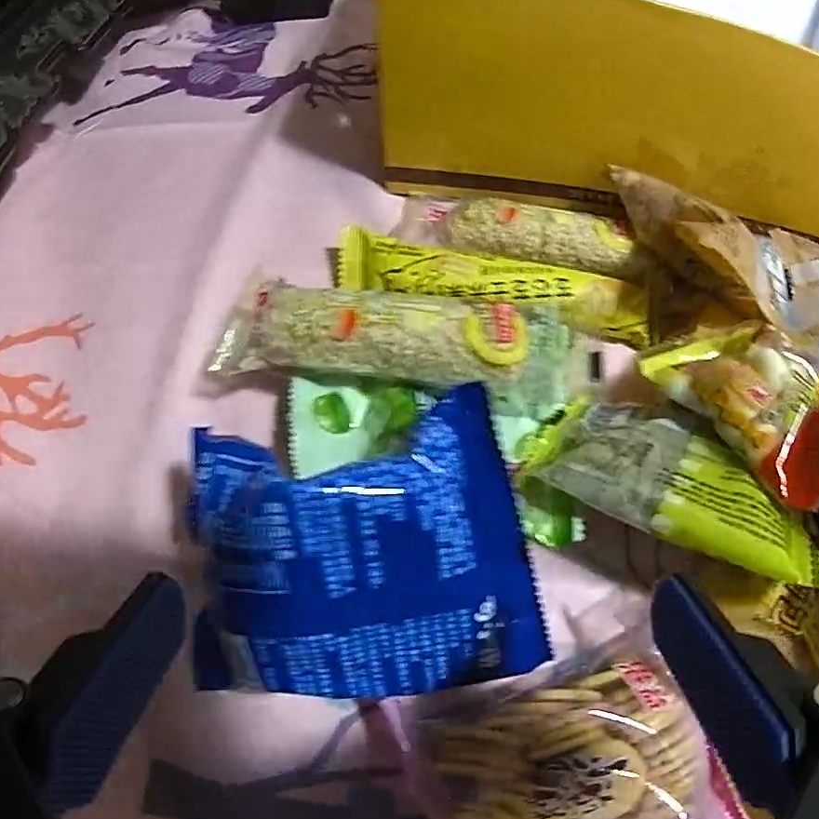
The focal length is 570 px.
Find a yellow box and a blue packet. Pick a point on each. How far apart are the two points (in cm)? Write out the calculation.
Yellow box: pixel (603, 91), depth ≈ 19.9 cm
Blue packet: pixel (361, 547), depth ≈ 13.9 cm
Offset across the image ≈ 18.8 cm
Depth offset = 19.9 - 13.9 = 6.0 cm
Distance = sqrt(offset across the image^2 + depth offset^2) = sqrt(18.8^2 + 6.0^2) = 19.7 cm
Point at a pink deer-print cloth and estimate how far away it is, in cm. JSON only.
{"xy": [63, 268], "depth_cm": 25.5}
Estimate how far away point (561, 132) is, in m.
0.221
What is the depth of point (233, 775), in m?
0.156
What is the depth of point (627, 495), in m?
0.154
